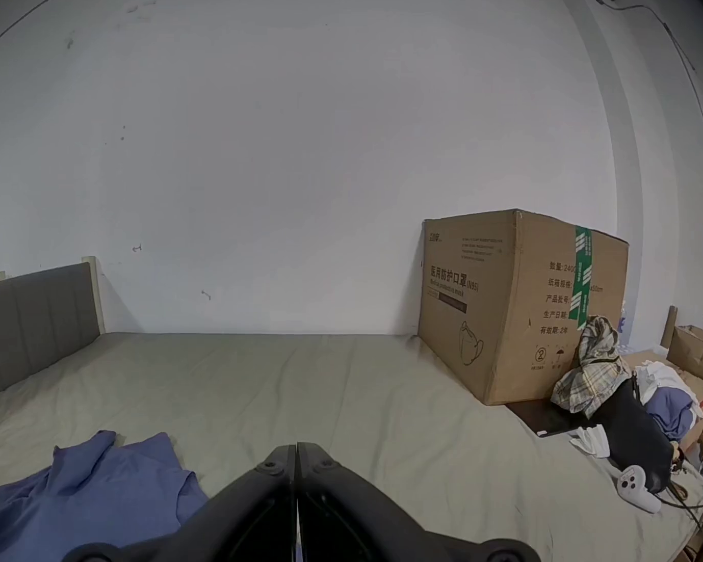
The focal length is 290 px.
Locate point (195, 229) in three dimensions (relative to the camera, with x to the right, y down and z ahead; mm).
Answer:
(-638, -233, 1083)

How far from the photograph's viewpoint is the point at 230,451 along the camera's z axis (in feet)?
1.441

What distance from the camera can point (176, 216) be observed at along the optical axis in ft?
3.481

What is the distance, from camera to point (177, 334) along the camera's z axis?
106.6 cm

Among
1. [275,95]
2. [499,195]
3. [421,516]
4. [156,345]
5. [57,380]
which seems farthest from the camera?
[499,195]

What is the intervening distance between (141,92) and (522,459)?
6.136 ft

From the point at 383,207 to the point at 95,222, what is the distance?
1.324 meters

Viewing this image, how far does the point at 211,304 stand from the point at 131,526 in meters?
0.990

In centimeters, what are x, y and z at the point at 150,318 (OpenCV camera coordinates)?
(-90.8, 14.7, 109.0)

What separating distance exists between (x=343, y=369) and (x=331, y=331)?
37.4 cm

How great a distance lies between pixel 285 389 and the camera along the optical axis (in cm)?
70.1

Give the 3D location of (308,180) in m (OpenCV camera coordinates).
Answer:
(-0.163, -0.408, 1.127)

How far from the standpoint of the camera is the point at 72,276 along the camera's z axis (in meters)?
0.839

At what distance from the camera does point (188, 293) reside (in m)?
1.110

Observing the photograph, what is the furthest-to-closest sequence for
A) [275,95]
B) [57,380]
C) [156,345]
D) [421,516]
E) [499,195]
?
[499,195] > [275,95] > [156,345] > [57,380] > [421,516]

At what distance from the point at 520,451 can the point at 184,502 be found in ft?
2.111

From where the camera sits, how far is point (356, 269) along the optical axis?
120.3 cm

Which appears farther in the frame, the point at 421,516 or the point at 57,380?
the point at 57,380

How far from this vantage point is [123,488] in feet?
0.921

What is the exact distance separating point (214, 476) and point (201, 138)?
122.3 cm

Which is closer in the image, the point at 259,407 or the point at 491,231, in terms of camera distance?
the point at 259,407

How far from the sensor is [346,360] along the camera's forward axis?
92.0 centimetres

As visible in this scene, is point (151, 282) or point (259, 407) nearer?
point (259, 407)
